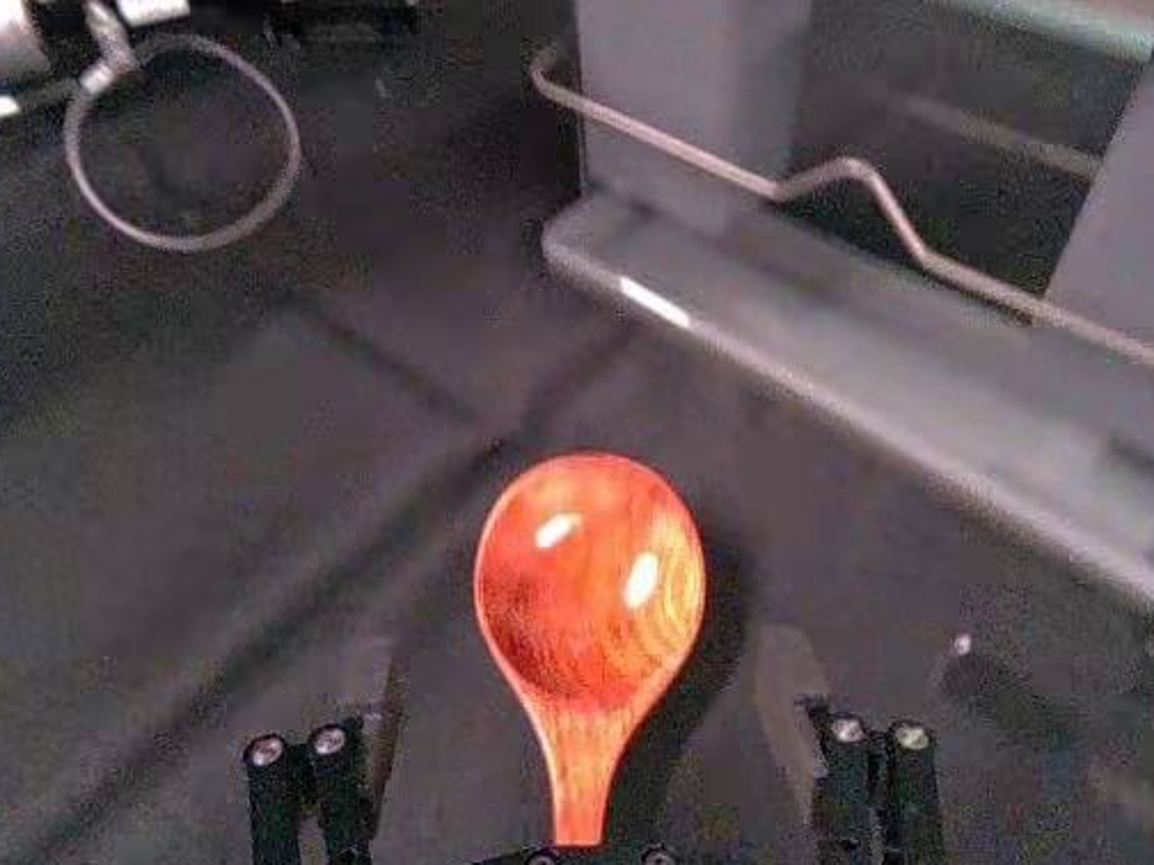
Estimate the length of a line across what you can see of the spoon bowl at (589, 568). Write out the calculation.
Real size ≈ 5.3 cm
Edges: (507, 674), (701, 606)
Size in pixels = sqrt((701 - 507)^2 + (674 - 606)^2) = 206 px
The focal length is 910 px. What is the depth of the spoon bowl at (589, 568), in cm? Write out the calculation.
Depth = focal length * real size / size in pixels = 910 * 5.3 / 206 = 23.4 cm
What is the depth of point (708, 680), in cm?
24.0
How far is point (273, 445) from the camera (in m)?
0.30
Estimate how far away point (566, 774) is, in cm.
21.0
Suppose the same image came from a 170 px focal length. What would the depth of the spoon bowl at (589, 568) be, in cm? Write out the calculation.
Depth = focal length * real size / size in pixels = 170 * 5.3 / 206 = 4.4 cm
